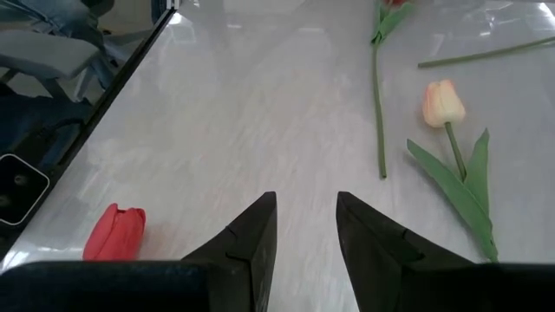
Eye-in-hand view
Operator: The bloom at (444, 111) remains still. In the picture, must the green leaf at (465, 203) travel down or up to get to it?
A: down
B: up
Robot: B
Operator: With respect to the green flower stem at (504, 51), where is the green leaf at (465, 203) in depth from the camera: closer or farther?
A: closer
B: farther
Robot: A
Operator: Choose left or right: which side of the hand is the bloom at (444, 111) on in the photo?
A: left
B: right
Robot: B
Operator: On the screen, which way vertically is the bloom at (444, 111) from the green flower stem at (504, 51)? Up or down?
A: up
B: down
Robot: B
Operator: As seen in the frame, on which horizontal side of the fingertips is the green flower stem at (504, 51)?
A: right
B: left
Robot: A
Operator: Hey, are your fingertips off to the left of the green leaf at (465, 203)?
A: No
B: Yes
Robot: B
